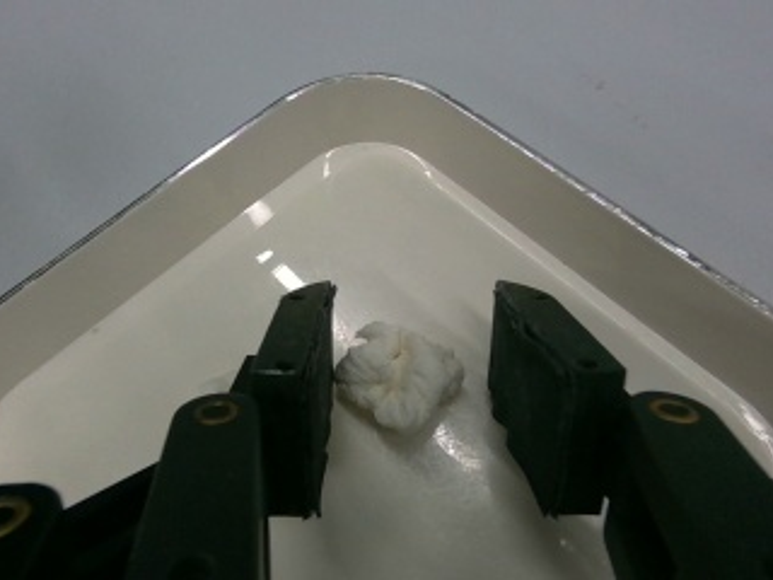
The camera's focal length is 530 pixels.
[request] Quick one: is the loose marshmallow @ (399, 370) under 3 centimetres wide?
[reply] Yes.
